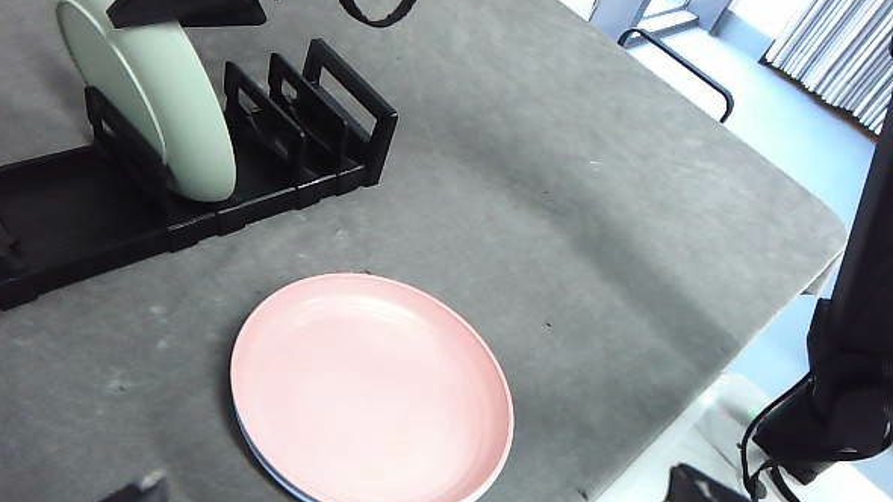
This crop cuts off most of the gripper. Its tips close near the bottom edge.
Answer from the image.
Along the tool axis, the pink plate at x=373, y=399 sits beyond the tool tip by 33.8cm.
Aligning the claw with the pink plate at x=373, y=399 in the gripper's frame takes 3.5cm left and 15.3cm down.
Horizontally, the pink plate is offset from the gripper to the left.
